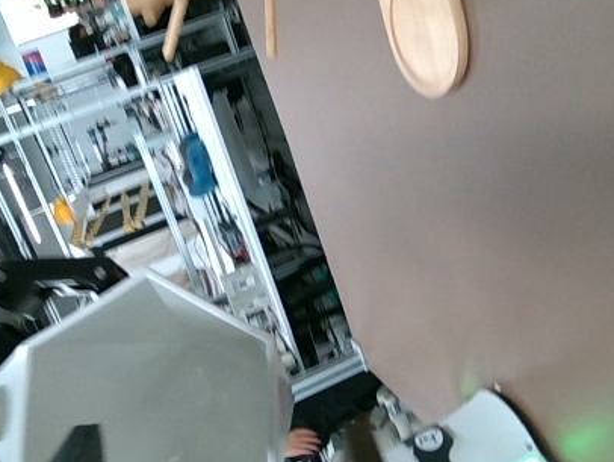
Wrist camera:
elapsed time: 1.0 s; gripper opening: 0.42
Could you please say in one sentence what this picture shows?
It is a tilted view from a wrist or gripper camera, showing a brownish tabletop with light wooden items on it and a cluttered workshop or lab with metal framing in the background.

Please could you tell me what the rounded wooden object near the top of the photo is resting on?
It is resting on the plain brownish surface.

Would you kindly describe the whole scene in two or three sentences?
A plain brownish surface fills the right side, with a rounded wooden object near the top and a white and black device at the bottom. On the left, metal frames, cables and assorted equipment fill a busy workspace, with a few orange and blue items among them. A large pale, angular part sits in the lower left, close to the camera.

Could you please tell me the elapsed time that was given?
The elapsed time given is 1.0 s.

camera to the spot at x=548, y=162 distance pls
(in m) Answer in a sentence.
I'd say 0.539 m.

